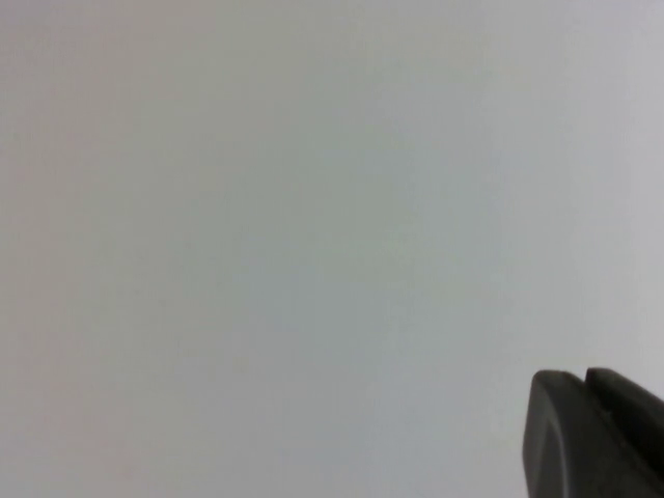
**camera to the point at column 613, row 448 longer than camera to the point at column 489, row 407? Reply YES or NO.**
NO

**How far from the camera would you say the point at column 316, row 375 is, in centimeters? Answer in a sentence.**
The point at column 316, row 375 has a depth from the camera of 42.7 cm.

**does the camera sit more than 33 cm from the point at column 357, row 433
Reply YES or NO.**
YES

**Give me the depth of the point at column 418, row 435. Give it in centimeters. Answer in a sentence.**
From the lens, the point at column 418, row 435 is about 43.5 cm away.

